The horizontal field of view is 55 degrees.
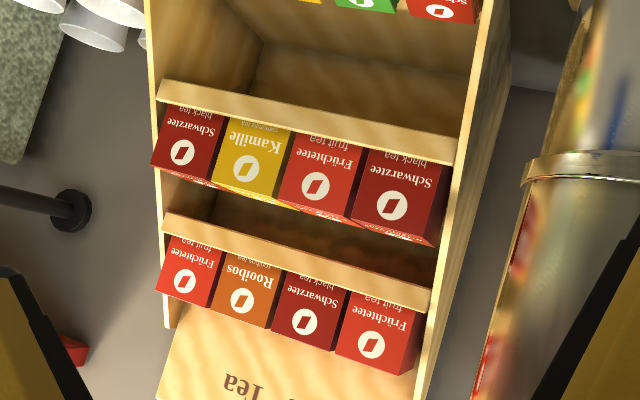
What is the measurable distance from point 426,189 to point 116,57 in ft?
1.964

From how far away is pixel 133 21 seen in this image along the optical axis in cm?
68.3

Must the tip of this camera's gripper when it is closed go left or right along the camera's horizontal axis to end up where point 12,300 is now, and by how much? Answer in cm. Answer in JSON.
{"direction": "left", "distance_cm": 5.5}

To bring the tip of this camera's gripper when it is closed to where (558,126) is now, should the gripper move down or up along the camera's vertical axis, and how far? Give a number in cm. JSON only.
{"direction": "up", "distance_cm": 6.6}

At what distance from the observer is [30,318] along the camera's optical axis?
100 millimetres

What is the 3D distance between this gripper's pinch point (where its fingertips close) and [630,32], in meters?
0.340

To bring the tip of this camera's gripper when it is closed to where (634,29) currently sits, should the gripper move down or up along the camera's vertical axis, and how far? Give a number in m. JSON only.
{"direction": "up", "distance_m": 0.120}

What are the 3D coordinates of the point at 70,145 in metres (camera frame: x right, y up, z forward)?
(-0.377, 0.082, 0.921)

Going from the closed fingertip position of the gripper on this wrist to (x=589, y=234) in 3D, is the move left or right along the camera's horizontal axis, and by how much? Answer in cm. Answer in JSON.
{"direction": "right", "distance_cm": 15.4}

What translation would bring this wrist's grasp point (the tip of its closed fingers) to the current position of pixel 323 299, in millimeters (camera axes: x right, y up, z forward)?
(1, -86, 508)

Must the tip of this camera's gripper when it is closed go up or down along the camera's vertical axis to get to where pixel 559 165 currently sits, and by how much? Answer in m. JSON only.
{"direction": "up", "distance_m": 0.038}

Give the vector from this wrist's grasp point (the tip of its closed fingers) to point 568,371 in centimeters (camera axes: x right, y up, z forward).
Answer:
(2.7, -0.4, -4.5)

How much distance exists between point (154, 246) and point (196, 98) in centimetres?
30.9

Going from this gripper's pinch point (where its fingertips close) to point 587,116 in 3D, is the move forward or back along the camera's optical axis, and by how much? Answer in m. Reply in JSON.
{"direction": "forward", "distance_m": 0.266}

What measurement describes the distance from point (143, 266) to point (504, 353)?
1.925ft

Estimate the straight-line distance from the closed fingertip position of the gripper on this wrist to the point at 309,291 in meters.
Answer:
0.520

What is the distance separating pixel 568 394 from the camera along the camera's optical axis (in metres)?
0.068

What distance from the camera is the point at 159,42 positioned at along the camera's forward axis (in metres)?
0.609

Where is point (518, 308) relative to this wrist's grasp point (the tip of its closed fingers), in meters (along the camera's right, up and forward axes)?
(0.122, -0.052, 0.265)

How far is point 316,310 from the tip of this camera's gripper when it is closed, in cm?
51.7
